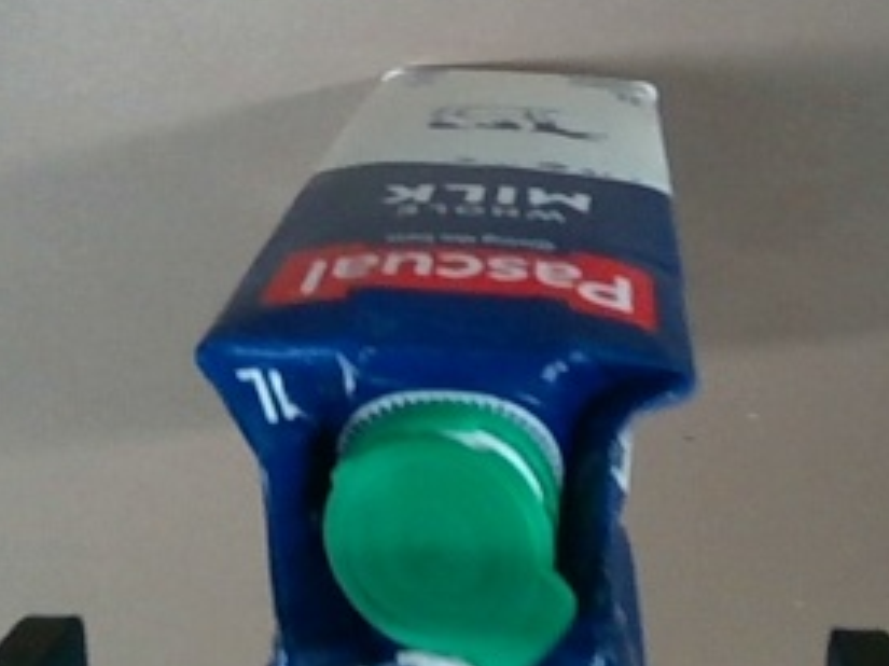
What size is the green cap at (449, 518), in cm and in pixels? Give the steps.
True size ≈ 3.3 cm
Edge pixels: (449, 396), (449, 654)
Apparent size = 654 − 396 = 258 px
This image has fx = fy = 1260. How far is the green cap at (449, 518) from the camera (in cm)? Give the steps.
Distance = focal length × true size / apparent size = 1260 × 3.3 / 258 = 16.1 cm
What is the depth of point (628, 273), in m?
0.19
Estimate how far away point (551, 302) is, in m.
0.17
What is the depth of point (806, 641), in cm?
39.3
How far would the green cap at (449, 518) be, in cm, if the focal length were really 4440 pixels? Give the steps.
Distance = focal length × true size / apparent size = 4440 × 3.3 / 258 = 56.8 cm
